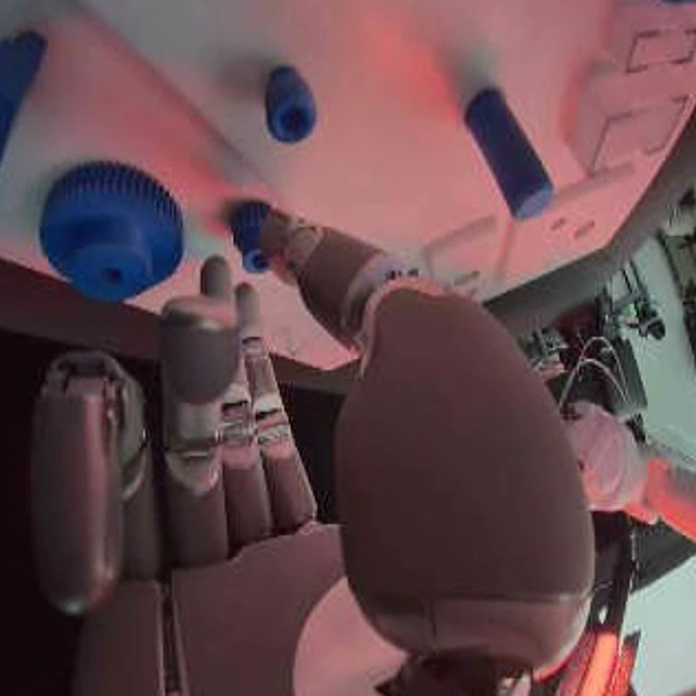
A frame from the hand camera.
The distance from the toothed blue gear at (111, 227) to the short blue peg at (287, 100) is 7.5 centimeters.
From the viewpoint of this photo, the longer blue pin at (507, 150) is 8.3 centimeters away.
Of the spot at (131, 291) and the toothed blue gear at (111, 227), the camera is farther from the spot at (131, 291).
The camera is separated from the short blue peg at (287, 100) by 6.2 centimeters.
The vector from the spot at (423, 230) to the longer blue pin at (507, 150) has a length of 8.6 centimeters.
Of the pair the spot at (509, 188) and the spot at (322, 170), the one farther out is the spot at (322, 170).
